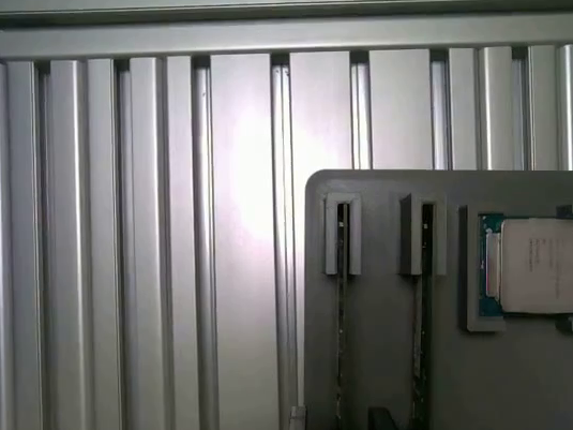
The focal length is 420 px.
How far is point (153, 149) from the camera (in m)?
0.210
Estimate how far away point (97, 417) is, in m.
0.208
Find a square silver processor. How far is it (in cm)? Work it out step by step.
Position in the image: (543, 262)
Endpoints: (543, 219), (543, 313)
Size in the image = 313 - 219 = 94 px
True size: about 4.2 cm
Depth = focal length * true size / size in the image = 420 * 4.2 / 94 = 18.8 cm
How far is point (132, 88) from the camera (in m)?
0.210
